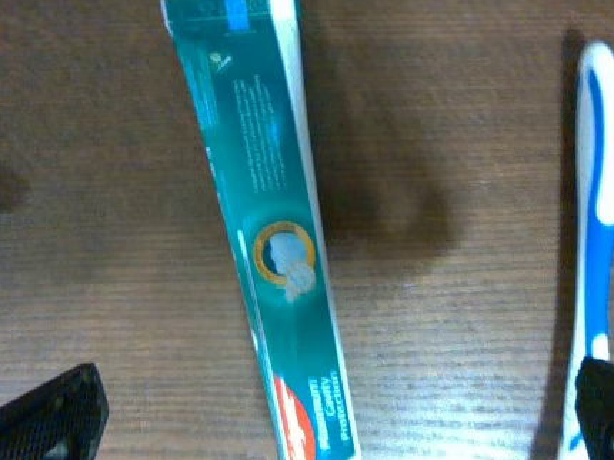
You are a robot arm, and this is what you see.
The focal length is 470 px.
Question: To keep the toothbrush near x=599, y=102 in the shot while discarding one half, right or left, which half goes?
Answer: Left

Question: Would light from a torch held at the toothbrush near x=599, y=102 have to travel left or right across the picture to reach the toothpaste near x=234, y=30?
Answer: Left

